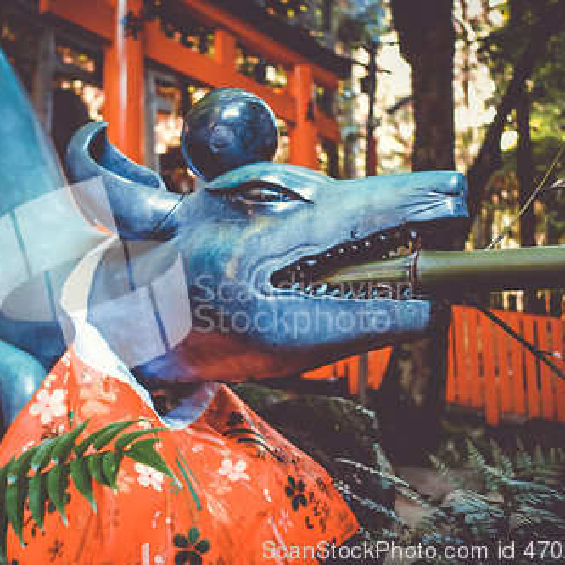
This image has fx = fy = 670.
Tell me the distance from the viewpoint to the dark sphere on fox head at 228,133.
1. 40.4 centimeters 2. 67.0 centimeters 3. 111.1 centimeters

2

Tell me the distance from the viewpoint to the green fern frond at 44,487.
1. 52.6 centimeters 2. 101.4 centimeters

1

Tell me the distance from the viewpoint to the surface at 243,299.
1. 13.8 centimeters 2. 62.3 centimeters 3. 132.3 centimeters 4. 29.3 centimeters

2

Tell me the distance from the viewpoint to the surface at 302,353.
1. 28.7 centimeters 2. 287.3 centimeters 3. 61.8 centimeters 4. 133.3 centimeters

3

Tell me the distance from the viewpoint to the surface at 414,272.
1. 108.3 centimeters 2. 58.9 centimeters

2

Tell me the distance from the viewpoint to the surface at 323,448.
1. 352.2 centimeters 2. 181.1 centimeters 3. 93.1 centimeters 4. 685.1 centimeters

3

